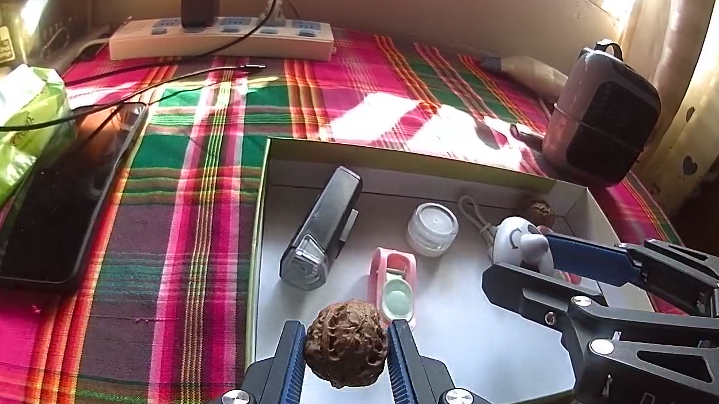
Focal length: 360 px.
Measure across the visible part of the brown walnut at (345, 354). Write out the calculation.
Actual size: about 2.9 cm
Edges: (344, 387), (349, 300)
Size in pixels = sqrt((349 - 344)^2 + (387 - 300)^2) = 87 px
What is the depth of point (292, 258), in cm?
15.3
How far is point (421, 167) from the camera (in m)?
0.21
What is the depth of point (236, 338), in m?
0.15
